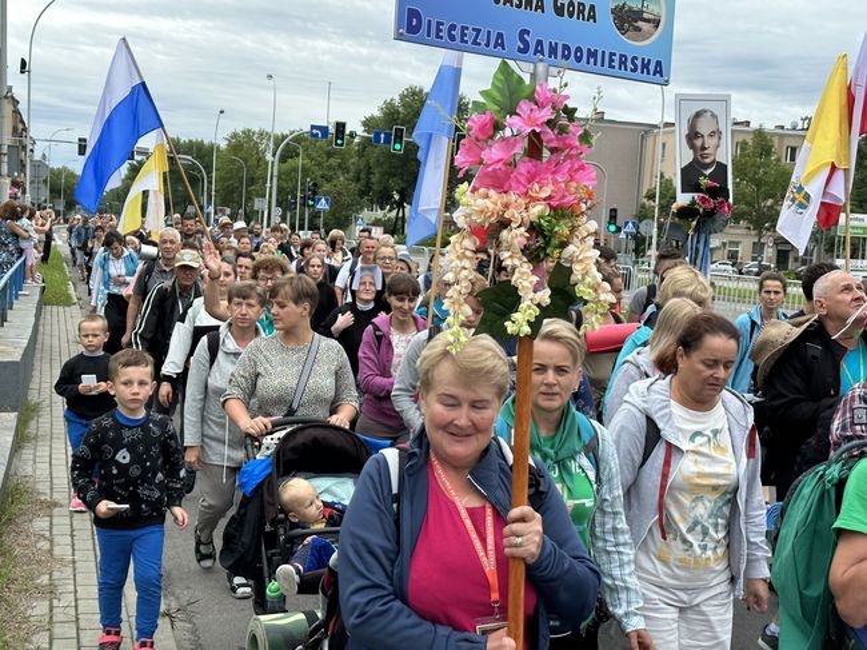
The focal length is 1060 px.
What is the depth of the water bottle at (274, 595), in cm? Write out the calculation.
Opposite edges: (275, 580), (276, 613)
Real size: about 14.5 cm
Size in pixels = sqrt((276 - 275)^2 + (613 - 580)^2) = 33 px
Depth = focal length * real size / size in pixels = 1060 * 14.5 / 33 = 465.8 cm
